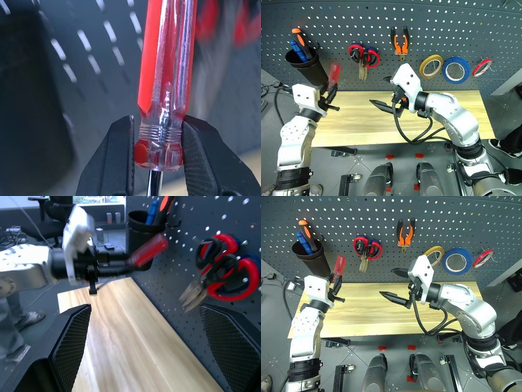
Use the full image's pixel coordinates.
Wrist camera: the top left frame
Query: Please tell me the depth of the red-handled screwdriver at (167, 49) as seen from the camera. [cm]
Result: The z-distance from the camera to the red-handled screwdriver at (167, 49) is 9.3 cm.
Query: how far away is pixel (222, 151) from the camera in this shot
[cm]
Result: Along the camera's viewing axis, pixel (222, 151) is 6.9 cm out.
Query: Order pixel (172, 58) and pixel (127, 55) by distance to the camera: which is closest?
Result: Of the two, pixel (172, 58) and pixel (127, 55), the one nearest the camera is pixel (172, 58).
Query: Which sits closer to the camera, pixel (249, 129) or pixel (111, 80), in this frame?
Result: Looking at pixel (249, 129) and pixel (111, 80), the camera sits closer to pixel (111, 80).
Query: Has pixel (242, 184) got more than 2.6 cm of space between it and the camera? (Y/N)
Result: Y
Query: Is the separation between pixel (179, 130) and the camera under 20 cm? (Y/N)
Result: Y
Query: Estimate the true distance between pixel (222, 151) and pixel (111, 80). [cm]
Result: The distance separating pixel (222, 151) and pixel (111, 80) is roughly 15.8 cm.
